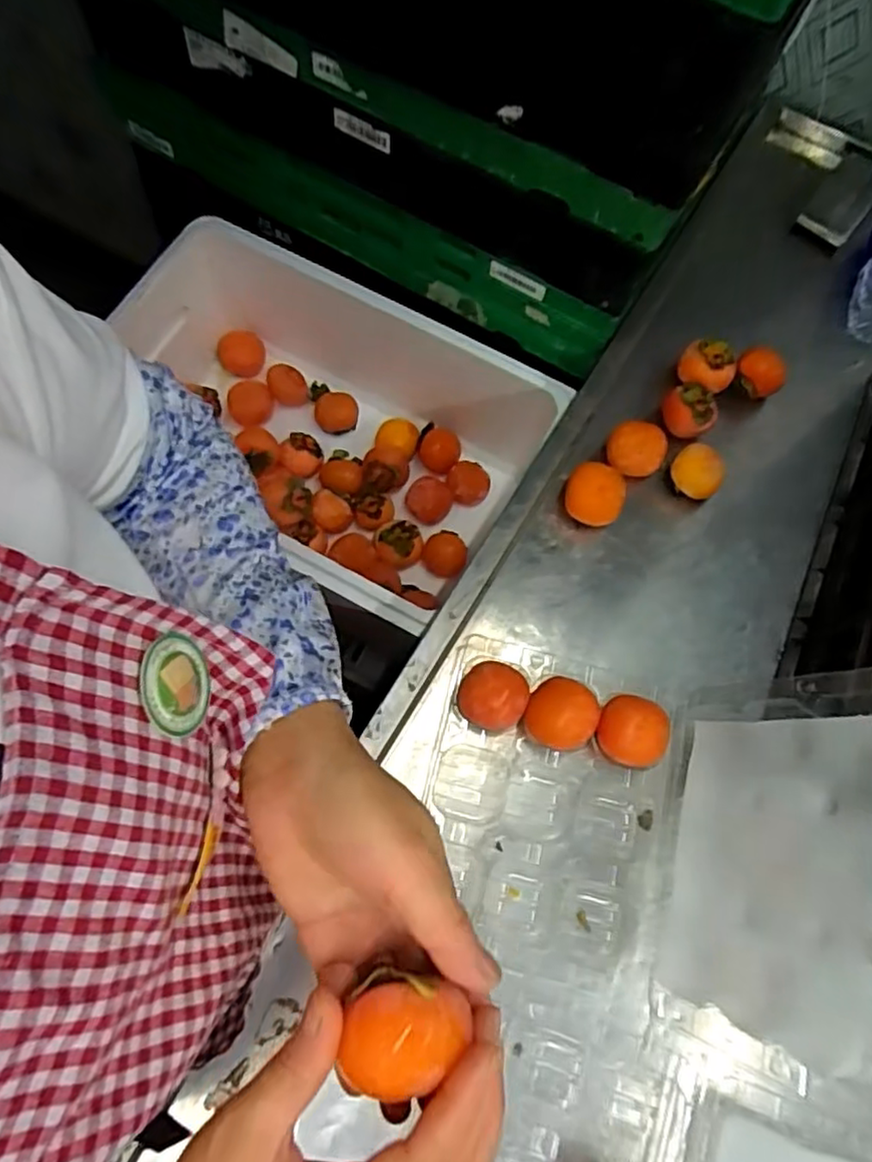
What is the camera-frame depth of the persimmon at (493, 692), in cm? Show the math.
Edge pixels: (455, 696), (529, 696)
Physical span parallel to the image plane ≈ 5.7 cm
Span in the image = 529 - 455 = 74 px
Focal length ≈ 650 px
Distance from the camera = focal length · physical span / span in the image = 650 · 5.7 / 74 = 50.1 cm
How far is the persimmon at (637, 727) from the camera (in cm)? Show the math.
Edge pixels: (595, 733), (670, 732)
Physical span parallel to the image plane ≈ 5.8 cm
Span in the image = √((670 - 595)² + (733 - 732)²) = 75 px
Distance from the camera = focal length · physical span / span in the image = 650 · 5.8 / 75 = 50.3 cm
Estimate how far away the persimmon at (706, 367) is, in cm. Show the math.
Edge pixels: (676, 366), (737, 366)
Physical span parallel to the image plane ≈ 5.8 cm
Span in the image = 737 - 676 = 61 px
Distance from the camera = focal length · physical span / span in the image = 650 · 5.8 / 61 = 61.8 cm
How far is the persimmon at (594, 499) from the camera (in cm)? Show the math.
Edge pixels: (594, 461), (594, 529)
Physical span parallel to the image plane ≈ 5.9 cm
Span in the image = 529 - 461 = 68 px
Distance from the camera = focal length · physical span / span in the image = 650 · 5.9 / 68 = 56.4 cm
